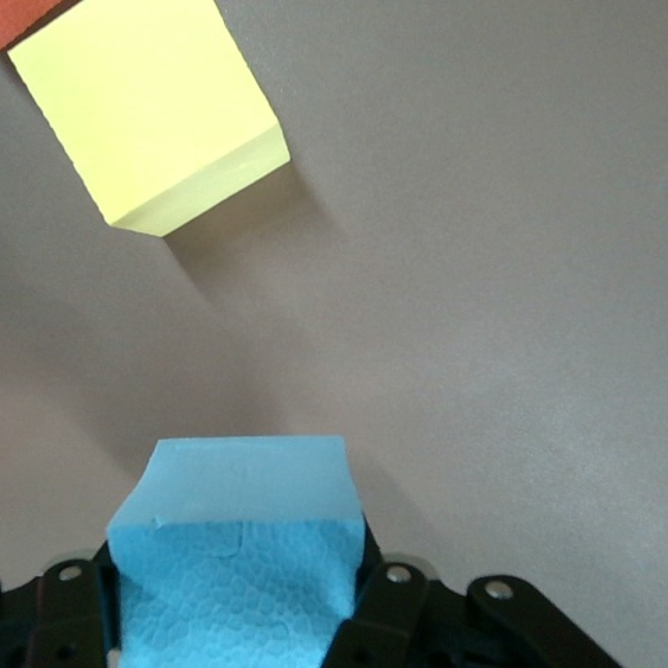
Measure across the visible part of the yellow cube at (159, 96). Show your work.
Real size ~ 6.0 cm
Edge pixels: (66, 152), (238, 50)
Size in pixels = sqrt((238 - 66)**2 + (152 - 50)**2) = 200 px
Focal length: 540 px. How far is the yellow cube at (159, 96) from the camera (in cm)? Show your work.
Depth = focal length * real size / size in pixels = 540 * 6.0 / 200 = 16.2 cm
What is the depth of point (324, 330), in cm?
22.5
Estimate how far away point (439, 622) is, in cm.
10.5
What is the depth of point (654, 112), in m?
0.204
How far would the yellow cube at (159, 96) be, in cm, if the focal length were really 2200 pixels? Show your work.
Depth = focal length * real size / size in pixels = 2200 * 6.0 / 200 = 66.0 cm
